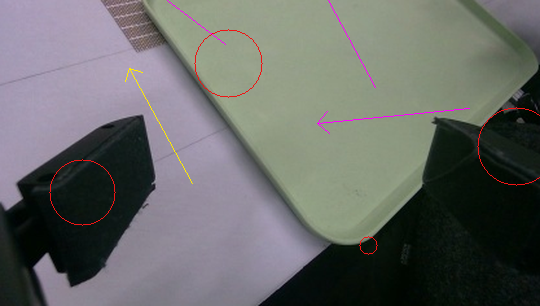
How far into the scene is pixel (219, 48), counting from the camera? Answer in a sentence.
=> Pixel (219, 48) sits about 23.0cm away.
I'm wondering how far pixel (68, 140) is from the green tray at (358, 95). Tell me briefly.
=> Somewhere around 21.9cm.
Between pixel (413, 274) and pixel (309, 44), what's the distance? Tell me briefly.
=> About 22.2cm, straight-line.
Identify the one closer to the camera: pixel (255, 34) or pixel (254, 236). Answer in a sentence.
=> Pixel (254, 236) sits closer.
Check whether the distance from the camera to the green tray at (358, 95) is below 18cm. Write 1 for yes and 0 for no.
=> 0
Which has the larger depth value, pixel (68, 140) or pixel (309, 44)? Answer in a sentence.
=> Pixel (309, 44), it's more distant.
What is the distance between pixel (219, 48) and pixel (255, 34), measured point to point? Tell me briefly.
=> Looks like 3.9cm.
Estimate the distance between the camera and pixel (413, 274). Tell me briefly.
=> 23.9cm from the camera.
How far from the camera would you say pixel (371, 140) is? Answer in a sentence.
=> Its depth is about 22.8cm.
